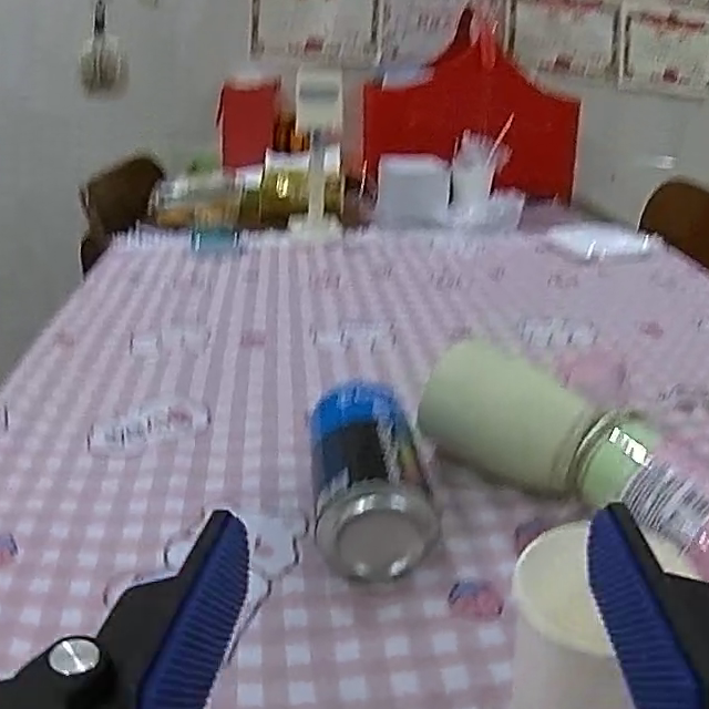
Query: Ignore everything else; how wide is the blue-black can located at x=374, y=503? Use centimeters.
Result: 6.0 centimeters.
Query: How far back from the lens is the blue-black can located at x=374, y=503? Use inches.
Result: 13.1 inches.
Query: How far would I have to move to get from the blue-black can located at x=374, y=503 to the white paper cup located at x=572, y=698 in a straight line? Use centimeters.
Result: 14.0 centimeters.
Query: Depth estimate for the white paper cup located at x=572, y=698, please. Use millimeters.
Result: 232 millimeters.
